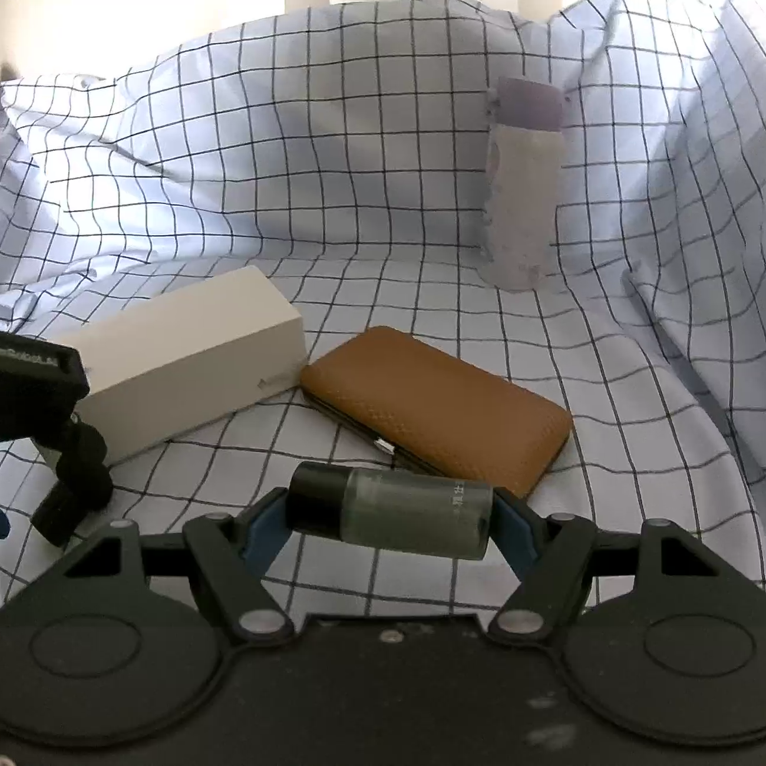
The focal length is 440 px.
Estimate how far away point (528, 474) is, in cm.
20.0
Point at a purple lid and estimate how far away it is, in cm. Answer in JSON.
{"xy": [528, 105], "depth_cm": 26.8}
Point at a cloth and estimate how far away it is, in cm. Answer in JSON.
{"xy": [316, 147], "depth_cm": 37.2}
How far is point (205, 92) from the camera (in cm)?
33.2
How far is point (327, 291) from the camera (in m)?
0.363
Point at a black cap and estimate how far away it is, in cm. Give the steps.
Location: (319, 485)
Edge pixels: (310, 533), (322, 463)
Apparent size = sqrt((322 - 310)^2 + (533 - 463)^2) = 71 px
True size ≈ 2.2 cm
Distance = focal length * true size / apparent size = 440 * 2.2 / 71 = 13.6 cm
